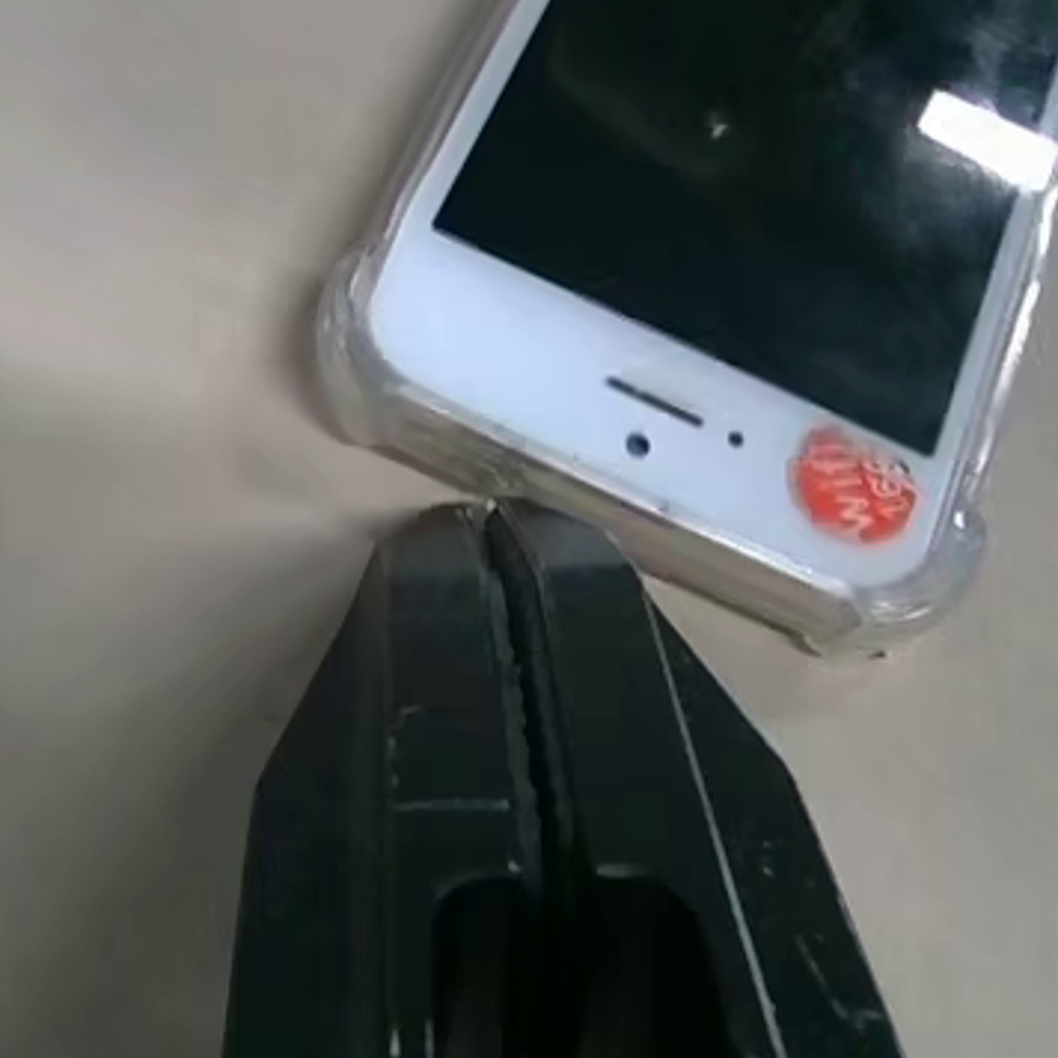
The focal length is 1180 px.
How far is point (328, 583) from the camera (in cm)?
9.6
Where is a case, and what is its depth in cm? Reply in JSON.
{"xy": [393, 417], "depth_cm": 9.8}
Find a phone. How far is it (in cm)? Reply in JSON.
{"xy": [690, 283], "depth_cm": 10.3}
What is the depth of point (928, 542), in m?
0.098
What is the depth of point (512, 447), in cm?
9.6
